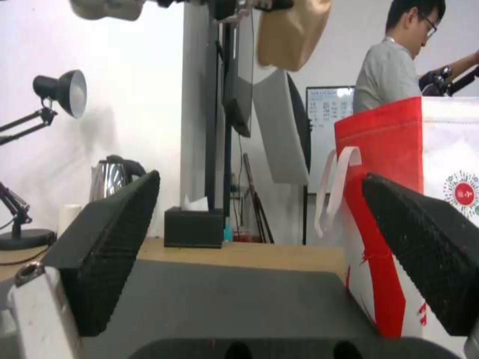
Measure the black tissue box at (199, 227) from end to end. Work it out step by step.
Real span ≈ 20.0 cm
Opposite edges: (164, 226), (222, 228)
Apparent span = √((222 - 164)² + (228 - 226)²) = 58 px
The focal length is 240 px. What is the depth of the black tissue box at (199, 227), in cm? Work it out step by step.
Distance from the camera = focal length × real span / apparent span = 240 × 20.0 / 58 = 82.8 cm
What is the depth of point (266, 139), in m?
2.144
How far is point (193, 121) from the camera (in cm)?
109.2
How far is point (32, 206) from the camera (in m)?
1.014
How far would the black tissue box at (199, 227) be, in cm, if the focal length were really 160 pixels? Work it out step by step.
Distance from the camera = focal length × real span / apparent span = 160 × 20.0 / 58 = 55.2 cm
